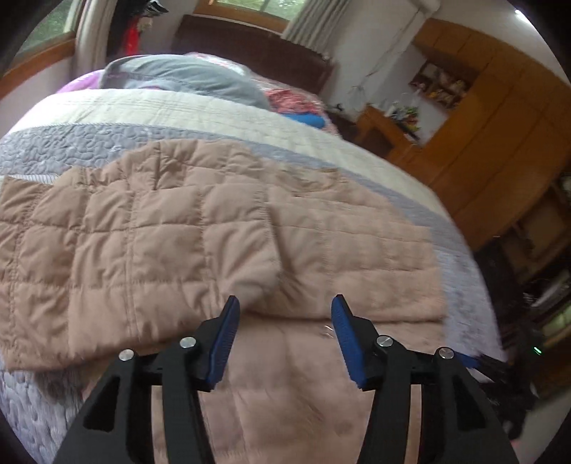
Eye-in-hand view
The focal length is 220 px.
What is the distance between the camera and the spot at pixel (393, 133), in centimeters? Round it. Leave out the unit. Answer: 196
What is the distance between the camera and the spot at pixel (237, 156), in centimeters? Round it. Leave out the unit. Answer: 26
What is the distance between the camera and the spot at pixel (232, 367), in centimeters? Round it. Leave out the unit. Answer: 14
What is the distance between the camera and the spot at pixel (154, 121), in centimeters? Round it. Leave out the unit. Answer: 28
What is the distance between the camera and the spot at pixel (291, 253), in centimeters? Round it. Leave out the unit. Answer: 21
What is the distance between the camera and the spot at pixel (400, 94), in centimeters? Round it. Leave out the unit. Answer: 215
